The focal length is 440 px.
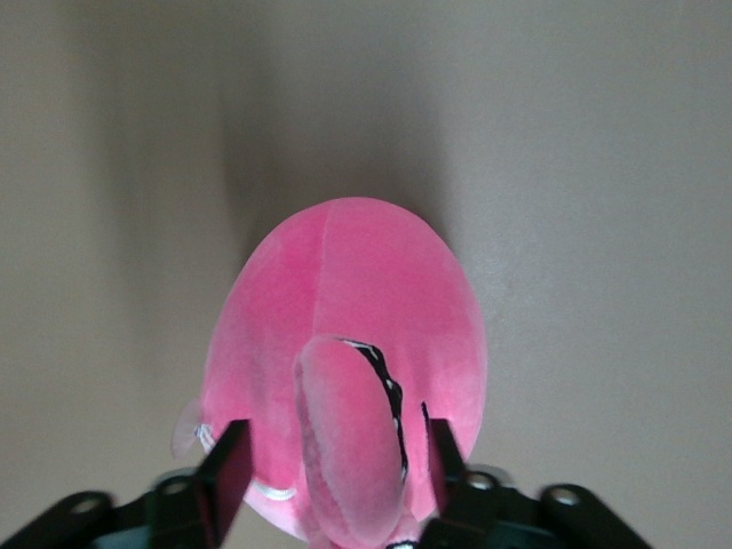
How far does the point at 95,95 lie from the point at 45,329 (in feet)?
0.606

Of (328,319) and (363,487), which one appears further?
(328,319)

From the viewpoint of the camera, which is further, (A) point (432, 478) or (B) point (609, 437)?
(B) point (609, 437)

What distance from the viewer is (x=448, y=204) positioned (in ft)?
0.952

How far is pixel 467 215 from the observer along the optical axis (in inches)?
11.40

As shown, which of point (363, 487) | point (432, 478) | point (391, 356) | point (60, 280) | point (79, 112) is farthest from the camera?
point (60, 280)

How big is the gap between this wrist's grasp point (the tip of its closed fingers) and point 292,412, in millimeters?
22

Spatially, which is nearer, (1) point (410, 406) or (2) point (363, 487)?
(2) point (363, 487)

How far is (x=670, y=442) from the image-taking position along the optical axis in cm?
29.4

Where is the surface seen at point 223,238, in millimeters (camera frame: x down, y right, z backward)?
(-27, -103, -315)

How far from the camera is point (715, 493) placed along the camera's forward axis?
29.4cm

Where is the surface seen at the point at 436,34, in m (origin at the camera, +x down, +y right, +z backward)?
(-0.152, 0.042, -0.276)

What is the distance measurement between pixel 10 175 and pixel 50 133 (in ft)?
0.157

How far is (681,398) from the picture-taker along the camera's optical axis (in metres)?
0.289

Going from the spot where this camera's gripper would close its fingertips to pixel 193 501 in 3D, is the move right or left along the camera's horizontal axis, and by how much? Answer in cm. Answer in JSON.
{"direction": "left", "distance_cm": 3.2}

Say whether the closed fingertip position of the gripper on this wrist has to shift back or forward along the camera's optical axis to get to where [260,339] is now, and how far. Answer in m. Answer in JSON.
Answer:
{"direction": "forward", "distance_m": 0.027}

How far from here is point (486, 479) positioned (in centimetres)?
11.1

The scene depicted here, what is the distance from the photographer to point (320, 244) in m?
0.208

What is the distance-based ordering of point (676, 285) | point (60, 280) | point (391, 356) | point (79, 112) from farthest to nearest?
point (60, 280) > point (79, 112) > point (676, 285) > point (391, 356)

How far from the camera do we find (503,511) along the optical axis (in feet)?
0.338

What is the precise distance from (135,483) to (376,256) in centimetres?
30.3

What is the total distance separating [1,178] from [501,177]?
1.200ft

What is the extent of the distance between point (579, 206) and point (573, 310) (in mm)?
68

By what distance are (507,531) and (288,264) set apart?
0.140 m

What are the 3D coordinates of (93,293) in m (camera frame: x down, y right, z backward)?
(0.013, -0.210, -0.335)

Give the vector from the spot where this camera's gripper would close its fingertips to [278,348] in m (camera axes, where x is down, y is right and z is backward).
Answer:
(-0.030, -0.026, -0.019)

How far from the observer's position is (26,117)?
0.321 meters
